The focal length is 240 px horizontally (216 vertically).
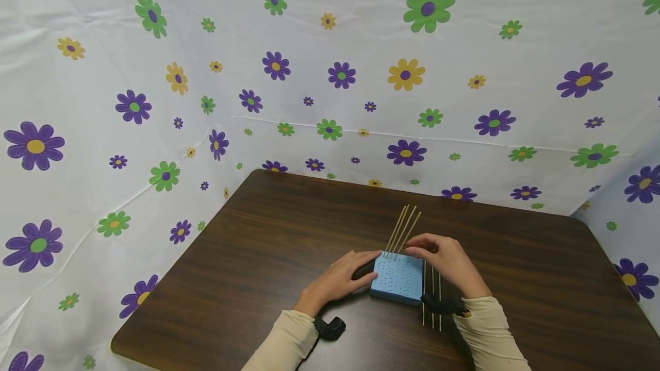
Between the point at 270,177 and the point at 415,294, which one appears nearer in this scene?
the point at 415,294

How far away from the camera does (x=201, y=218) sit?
0.642 meters

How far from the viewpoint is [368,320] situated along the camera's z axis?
471mm

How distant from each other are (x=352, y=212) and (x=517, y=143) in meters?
0.439

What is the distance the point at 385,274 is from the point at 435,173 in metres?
0.343

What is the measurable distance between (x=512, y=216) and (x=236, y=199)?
2.680 feet

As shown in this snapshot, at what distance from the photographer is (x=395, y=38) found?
0.437 m

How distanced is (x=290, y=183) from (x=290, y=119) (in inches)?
9.84

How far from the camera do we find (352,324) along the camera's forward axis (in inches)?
18.35

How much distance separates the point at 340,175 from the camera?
2.541 ft

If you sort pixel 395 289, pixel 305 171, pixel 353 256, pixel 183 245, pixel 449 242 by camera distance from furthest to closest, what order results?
pixel 305 171
pixel 183 245
pixel 353 256
pixel 395 289
pixel 449 242

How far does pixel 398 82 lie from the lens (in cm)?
49.7

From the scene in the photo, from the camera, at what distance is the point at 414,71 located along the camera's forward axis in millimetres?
476

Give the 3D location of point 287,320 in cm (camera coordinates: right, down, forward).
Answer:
(-7.6, 26.6, 42.8)

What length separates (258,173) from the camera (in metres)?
0.852

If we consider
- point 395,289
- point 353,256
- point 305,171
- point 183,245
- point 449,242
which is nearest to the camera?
point 449,242

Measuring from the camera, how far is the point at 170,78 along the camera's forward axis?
0.490 meters

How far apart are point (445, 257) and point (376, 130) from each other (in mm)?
356

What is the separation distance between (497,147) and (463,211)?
0.227 meters

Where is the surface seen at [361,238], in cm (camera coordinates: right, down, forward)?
(8.1, 15.5, 63.4)

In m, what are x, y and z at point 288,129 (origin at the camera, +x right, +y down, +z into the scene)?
(-0.119, -0.176, 0.680)

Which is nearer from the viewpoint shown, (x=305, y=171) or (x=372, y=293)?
(x=372, y=293)

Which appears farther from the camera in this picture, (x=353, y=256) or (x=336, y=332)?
(x=353, y=256)
